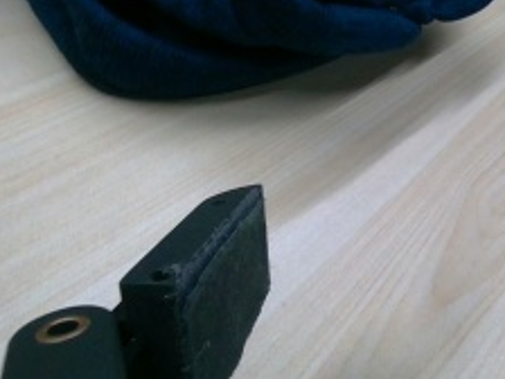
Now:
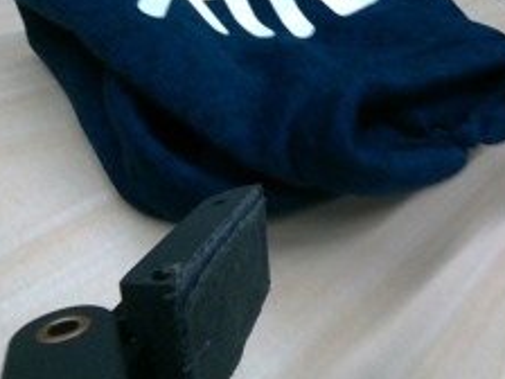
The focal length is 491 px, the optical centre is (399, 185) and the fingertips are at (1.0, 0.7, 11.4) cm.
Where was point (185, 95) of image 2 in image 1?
out of view
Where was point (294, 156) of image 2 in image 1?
[237, 8]
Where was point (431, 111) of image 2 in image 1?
out of view
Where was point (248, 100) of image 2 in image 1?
out of view
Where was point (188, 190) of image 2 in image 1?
[138, 53]
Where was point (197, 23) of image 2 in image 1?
out of view
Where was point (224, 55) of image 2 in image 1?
out of view
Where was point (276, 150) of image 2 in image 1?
[219, 4]
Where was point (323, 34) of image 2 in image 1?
out of view
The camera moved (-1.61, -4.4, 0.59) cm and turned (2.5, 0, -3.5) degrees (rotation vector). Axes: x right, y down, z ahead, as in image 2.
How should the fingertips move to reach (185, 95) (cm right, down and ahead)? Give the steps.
Match in image 1: out of view, so can't triangulate
Depth by eye ≈ 15.9 cm
Right of the camera = (x − centre x) × depth ÷ focal length = (185 − 399) × 15.9 ÷ 491 = -6.9 cm
Down from the camera = (y − centre y) × depth ÷ focal length = (95 − 185) × 15.9 ÷ 491 = -2.9 cm
Offset = (right, down, depth) − fingertips = (-6.9, -2.9, 15.9) − (1.0, 0.7, 11.4) = (-7.9, -3.6, 4.5) cm
Would the fingertips close on that exact spot? no
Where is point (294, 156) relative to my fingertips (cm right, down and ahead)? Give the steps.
Match in image 1: (237, 8)
Lens distortion: small
Corrected for the turn = (237, 8) rotated by (-2.5, 0, 3.5) degrees = (250, 22)
Disparity in y = 22 − 156 = -134 px
Pixels from centre = 22 − 185 = -163 px
Depth = (focal length × move down − pixels from centre × move ahead) ÷ disparity = (491 × (-4.4) − (-163) × 0.59) ÷ (-134) = (-2160.4 − (-96.17)) ÷ (-134) = -2064.23 ÷ (-134) = 15.4 cm
Right of the camera = (x − centre x) × depth ÷ focal length = (294 − 399) × 15.4 ÷ 491 = -3.3 cm
Down from the camera = (y − centre y) × depth ÷ focal length = (156 − 185) × 15.4 ÷ 491 = -0.9 cm
Offset = (right, down, depth) − fingertips = (-3.3, -0.9, 15.4) − (1.0, 0.7, 11.4) = (-4.3, -1.6, 4.0) cm
Would the fingertips close on that exact spot? no
